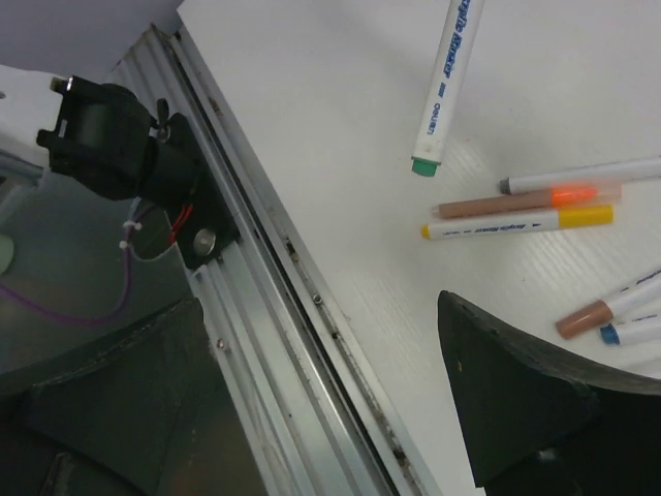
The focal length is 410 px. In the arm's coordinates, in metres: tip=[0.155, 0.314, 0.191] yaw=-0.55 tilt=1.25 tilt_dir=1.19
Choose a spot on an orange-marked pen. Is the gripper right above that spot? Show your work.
Orange-marked pen: at (579, 195)
Going straight down, the gripper lands at: (432, 346)
Offset right in the picture ≈ 0.106 m
Offset up in the picture ≈ 0.089 m
Picture right, in the arm's axes = (cos(yaw), sin(yaw)) = (cos(-0.55), sin(-0.55)) = (0.853, -0.523)
Picture up, in the arm's axes = (-sin(yaw), cos(yaw)) = (0.523, 0.853)
Move = offset right * picture right + offset up * picture up = 0.106 * (0.853, -0.523) + 0.089 * (0.523, 0.853) = (0.137, 0.020) m
Target = tip + move = (0.155, 0.314) + (0.137, 0.020) = (0.292, 0.334) m
Length of the move = sqrt(0.137^2 + 0.020^2) = 0.138 m
Lined up (within 0.02 m)? 0.138 >= 0.02, so no
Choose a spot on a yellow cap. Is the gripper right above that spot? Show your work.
Yellow cap: at (597, 214)
Going straight down, the gripper lands at: (432, 346)
Offset right in the picture ≈ 0.114 m
Offset up in the picture ≈ 0.074 m
Picture right, in the arm's axes = (cos(yaw), sin(yaw)) = (cos(-0.55), sin(-0.55)) = (0.853, -0.523)
Picture up, in the arm's axes = (-sin(yaw), cos(yaw)) = (0.523, 0.853)
Move = offset right * picture right + offset up * picture up = 0.114 * (0.853, -0.523) + 0.074 * (0.523, 0.853) = (0.136, 0.003) m
Target = tip + move = (0.155, 0.314) + (0.136, 0.003) = (0.291, 0.317) m
Length of the move = sqrt(0.136^2 + 0.003^2) = 0.136 m
Lined up (within 0.02 m)? 0.136 >= 0.02, so no
